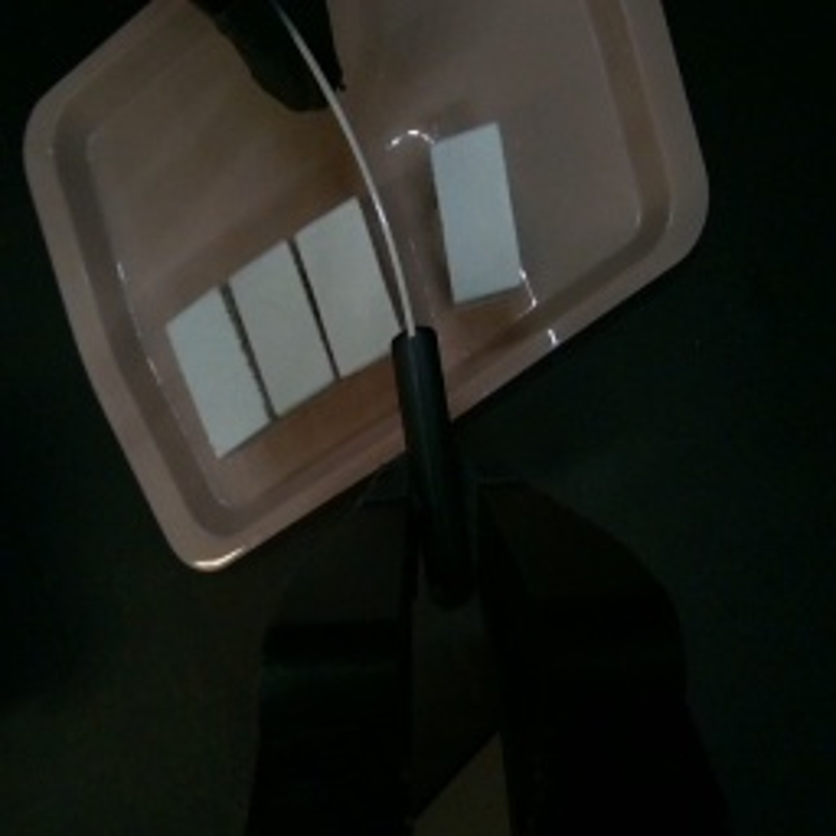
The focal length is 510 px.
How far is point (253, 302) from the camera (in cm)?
14.7
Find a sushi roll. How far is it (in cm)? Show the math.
Pixel: (295, 311)
Edges: (248, 340), (313, 317)
Span in pixels = √((313 - 248)² + (340 - 317)²) = 69 px
Actual span ≈ 2.0 cm
Distance = focal length × actual span / span in pixels = 510 × 2.0 / 69 = 14.8 cm
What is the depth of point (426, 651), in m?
0.176
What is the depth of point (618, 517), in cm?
16.8
